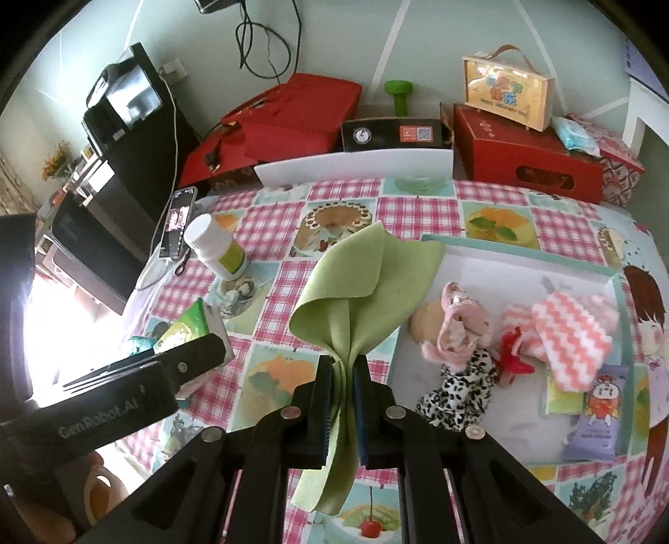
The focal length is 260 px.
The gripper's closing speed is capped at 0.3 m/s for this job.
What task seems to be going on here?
Picking up and moving a cloth

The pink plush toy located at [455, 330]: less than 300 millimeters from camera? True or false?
true

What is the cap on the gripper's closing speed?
The gripper's closing speed is capped at 0.3 m/s.

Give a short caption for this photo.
Gripper holding a cloth above a cluttered table

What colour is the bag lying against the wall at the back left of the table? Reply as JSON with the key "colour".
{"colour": "red"}

